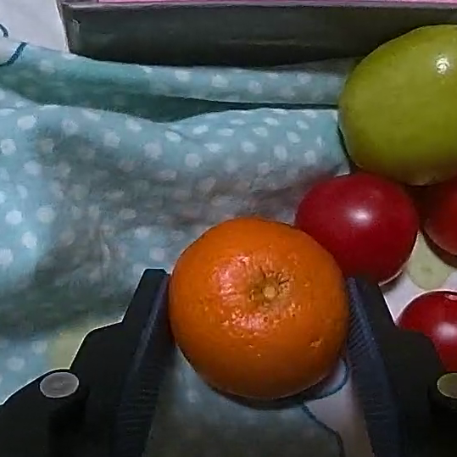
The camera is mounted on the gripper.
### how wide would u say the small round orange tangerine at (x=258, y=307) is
3.7 cm

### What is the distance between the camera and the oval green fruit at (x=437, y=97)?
11.8 cm

